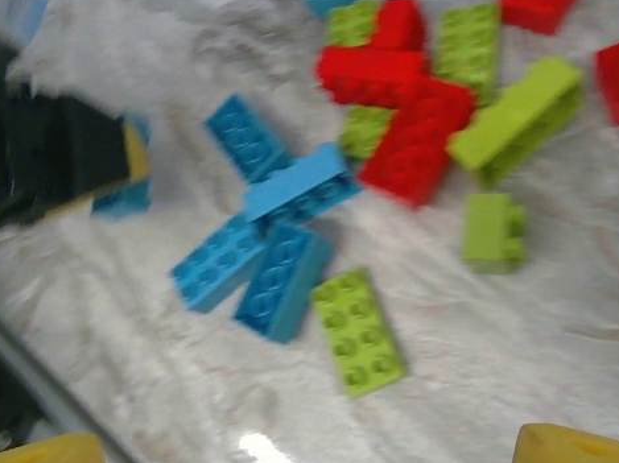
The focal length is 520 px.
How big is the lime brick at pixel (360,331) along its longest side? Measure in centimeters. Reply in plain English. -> The overall length of the lime brick at pixel (360,331) works out to 6.4 cm.
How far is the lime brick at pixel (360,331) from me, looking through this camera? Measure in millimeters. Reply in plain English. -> From the viewpoint of this photo, the lime brick at pixel (360,331) is 271 mm away.
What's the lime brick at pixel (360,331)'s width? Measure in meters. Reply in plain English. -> To grasp the lime brick at pixel (360,331), the gripper must open about 0.033 m.
